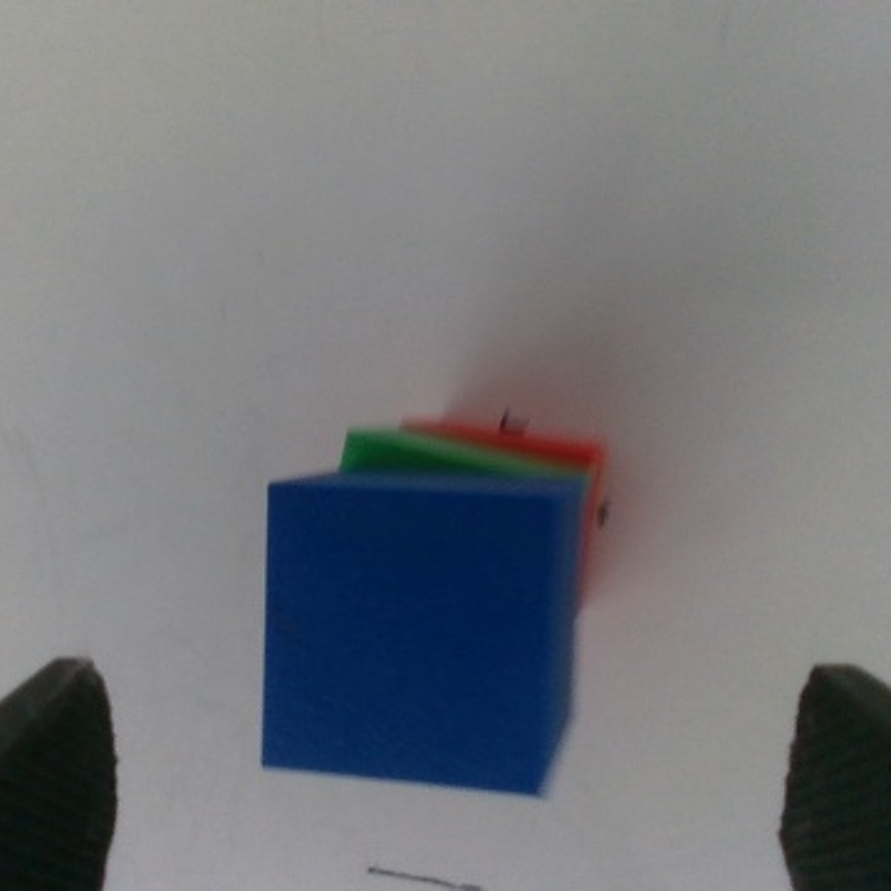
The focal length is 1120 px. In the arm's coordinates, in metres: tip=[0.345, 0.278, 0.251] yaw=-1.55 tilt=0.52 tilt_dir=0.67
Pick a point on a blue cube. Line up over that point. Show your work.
Blue cube: at (419, 667)
Where the gripper would land: (583, 645)
Offset right in the picture: about -0.027 m
Offset up in the picture: about -0.003 m
Picture right, in the arm's axes = (cos(yaw), sin(yaw)) = (cos(-1.55), sin(-1.55)) = (0.021, -1.000)
Picture up, in the arm's axes = (-sin(yaw), cos(yaw)) = (1.000, 0.021)
Move = offset right * picture right + offset up * picture up = -0.027 * (0.021, -1.000) + (-0.003) * (1.000, 0.021) = (-0.004, 0.027) m
Target = tip + move = (0.345, 0.278) + (-0.004, 0.027) = (0.341, 0.305) m
Distance to move = sqrt((-0.004)^2 + 0.027^2) = 0.027 m
Already lined up (within 0.02 m)? 0.027 >= 0.02, so no
